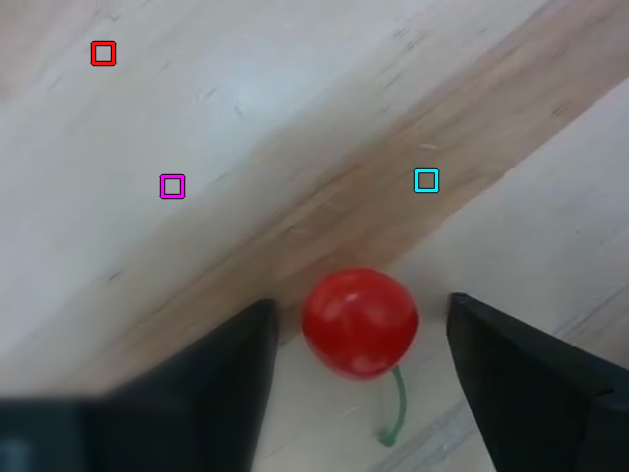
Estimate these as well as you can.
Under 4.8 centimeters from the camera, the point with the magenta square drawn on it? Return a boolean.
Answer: false
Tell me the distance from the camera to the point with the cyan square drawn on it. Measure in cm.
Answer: 10.3
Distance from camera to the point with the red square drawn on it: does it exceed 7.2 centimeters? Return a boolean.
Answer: true
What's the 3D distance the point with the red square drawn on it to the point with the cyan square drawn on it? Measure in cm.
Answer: 8.0
